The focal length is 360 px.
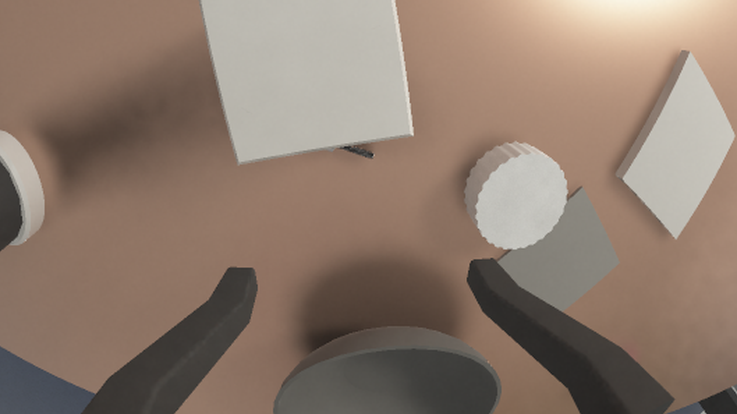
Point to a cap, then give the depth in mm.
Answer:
(516,195), 182 mm

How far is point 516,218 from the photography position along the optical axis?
188 millimetres

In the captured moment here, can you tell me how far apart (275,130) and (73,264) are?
0.748 feet

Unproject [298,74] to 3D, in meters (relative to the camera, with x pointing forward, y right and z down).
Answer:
(0.109, -0.022, -0.043)

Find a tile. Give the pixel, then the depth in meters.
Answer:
(564, 255), 0.226 meters

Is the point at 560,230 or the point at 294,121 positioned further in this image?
the point at 560,230

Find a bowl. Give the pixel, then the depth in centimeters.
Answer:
(388,391), 27.4 centimeters

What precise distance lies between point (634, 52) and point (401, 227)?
187mm

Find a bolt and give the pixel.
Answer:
[357, 151]

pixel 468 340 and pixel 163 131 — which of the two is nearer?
pixel 163 131

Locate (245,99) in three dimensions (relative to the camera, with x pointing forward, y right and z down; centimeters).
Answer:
(11.1, -4.0, -3.6)

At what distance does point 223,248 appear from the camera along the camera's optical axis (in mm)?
209

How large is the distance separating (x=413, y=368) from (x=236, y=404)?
0.169 m

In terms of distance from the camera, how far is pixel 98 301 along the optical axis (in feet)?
0.741

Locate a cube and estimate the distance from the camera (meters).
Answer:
(308, 57), 0.107 meters

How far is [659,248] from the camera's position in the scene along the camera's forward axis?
238mm

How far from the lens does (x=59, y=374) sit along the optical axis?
27.7cm

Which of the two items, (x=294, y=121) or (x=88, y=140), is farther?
(x=88, y=140)

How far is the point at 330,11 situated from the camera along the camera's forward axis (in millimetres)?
101

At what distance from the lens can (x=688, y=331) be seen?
0.307m

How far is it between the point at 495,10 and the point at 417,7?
1.64 inches

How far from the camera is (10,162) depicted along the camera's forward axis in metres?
0.152
